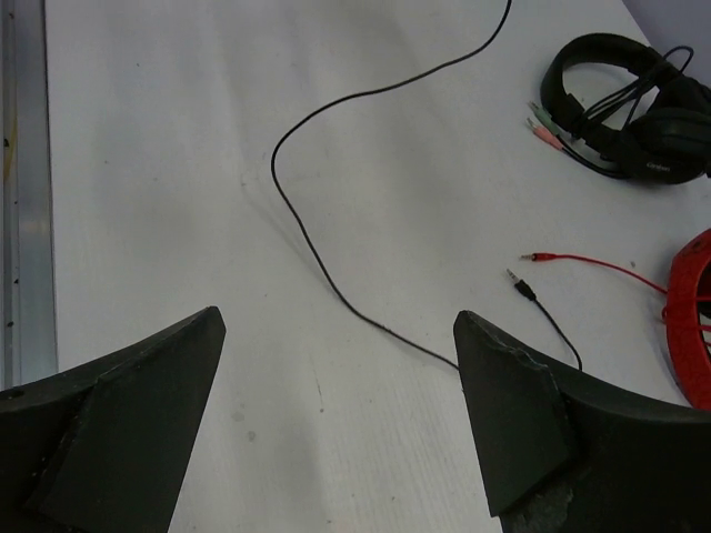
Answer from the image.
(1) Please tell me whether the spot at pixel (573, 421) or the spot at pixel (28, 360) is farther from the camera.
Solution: the spot at pixel (28, 360)
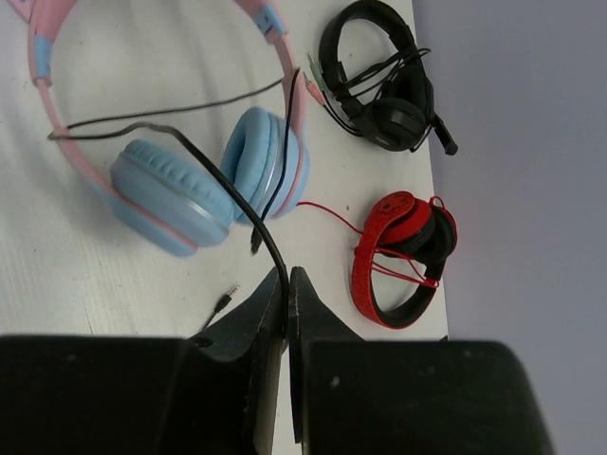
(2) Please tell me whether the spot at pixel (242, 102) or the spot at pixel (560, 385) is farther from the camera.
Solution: the spot at pixel (560, 385)
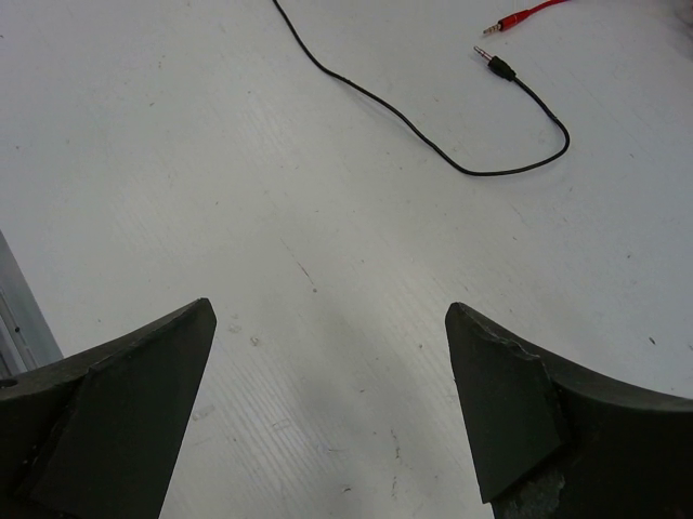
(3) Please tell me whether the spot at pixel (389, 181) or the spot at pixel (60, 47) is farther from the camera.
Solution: the spot at pixel (60, 47)
